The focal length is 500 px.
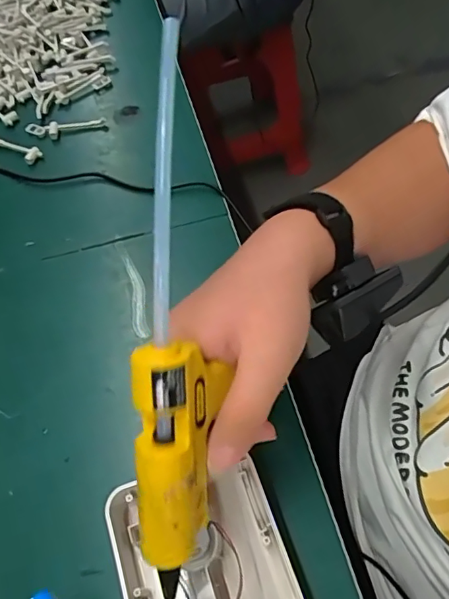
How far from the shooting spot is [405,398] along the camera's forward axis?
0.411m

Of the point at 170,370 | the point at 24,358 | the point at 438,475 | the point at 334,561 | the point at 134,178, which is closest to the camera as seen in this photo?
the point at 170,370

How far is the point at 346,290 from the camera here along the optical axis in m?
0.325

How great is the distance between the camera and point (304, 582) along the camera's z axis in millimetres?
301

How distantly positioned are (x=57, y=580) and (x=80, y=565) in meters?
0.018

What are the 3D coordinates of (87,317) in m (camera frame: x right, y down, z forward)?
(-0.121, 0.016, 0.442)

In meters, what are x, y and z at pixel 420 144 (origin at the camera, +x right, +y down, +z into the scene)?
(0.157, -0.124, 0.399)

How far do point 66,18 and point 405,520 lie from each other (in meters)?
0.720

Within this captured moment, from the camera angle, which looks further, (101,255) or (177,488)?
(101,255)

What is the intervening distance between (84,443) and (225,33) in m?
0.916

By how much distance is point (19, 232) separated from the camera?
49.7 centimetres

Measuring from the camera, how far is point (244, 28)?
1.041 m

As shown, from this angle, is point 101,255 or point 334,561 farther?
point 101,255

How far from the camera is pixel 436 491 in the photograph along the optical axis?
35.3cm

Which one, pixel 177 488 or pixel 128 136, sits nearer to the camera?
pixel 177 488

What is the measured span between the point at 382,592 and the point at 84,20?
748 millimetres

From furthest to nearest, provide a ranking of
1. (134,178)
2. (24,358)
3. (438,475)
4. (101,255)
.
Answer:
1. (134,178)
2. (101,255)
3. (24,358)
4. (438,475)

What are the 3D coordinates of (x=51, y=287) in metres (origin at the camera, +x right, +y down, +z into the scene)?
(-0.161, -0.011, 0.462)

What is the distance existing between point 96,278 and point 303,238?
0.225 metres

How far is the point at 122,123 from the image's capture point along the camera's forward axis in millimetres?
578

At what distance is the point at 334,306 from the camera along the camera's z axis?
31.5 centimetres

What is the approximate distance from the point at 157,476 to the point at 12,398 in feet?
0.689

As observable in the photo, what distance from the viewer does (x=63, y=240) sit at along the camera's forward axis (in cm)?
48.7
